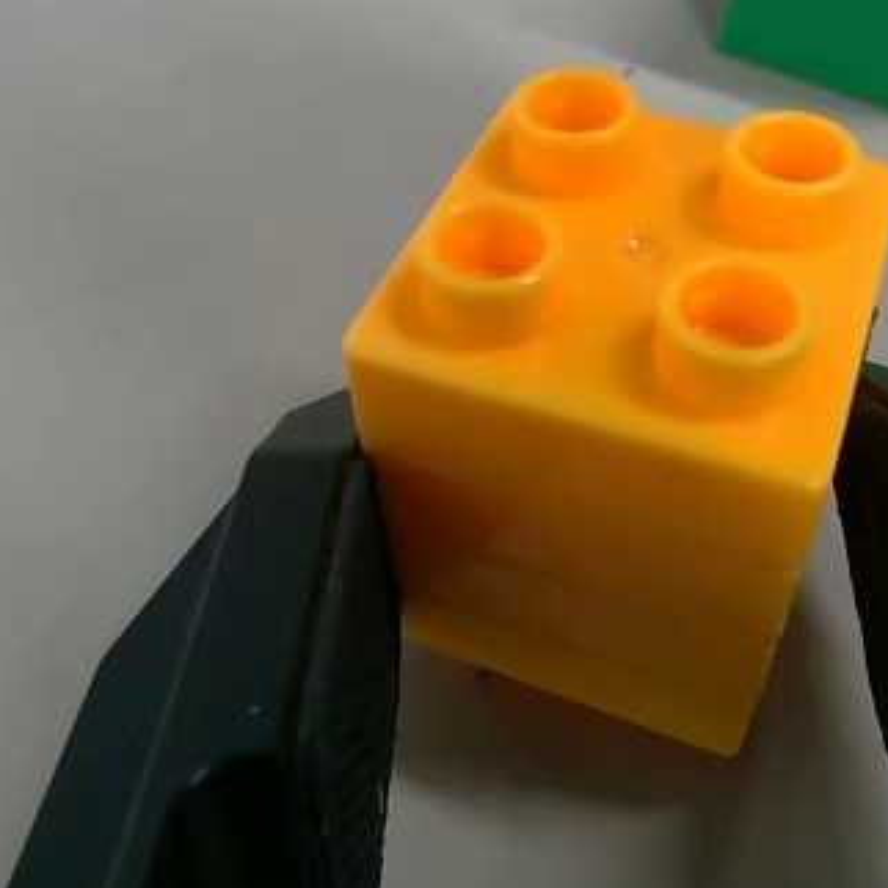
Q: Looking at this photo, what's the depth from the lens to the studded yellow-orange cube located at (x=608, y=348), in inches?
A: It's 2.9 inches away.
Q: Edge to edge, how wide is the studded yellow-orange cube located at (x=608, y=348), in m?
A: Probably around 0.033 metres.
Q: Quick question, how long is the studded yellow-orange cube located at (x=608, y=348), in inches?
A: I'd guess 1.9 inches.
